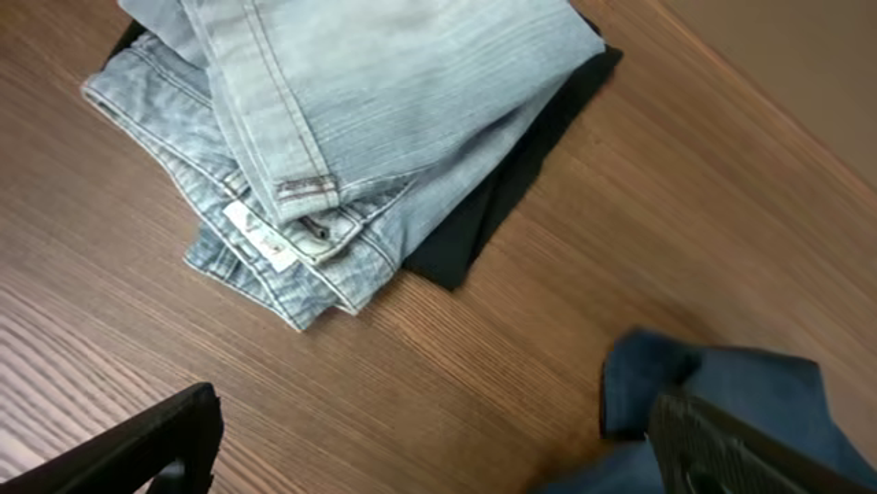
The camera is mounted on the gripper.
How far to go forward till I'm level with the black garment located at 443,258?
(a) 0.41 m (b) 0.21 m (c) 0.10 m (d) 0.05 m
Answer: b
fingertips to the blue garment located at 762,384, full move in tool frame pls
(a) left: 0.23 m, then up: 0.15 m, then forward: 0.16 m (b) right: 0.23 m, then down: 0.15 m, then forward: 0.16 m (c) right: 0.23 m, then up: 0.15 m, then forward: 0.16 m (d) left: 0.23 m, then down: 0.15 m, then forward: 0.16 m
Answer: b
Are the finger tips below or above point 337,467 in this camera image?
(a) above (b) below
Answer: a
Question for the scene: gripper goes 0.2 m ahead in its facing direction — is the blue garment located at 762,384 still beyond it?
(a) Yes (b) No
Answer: b
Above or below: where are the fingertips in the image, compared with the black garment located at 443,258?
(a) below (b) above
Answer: a
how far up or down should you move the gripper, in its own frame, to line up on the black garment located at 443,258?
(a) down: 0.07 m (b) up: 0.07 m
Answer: a
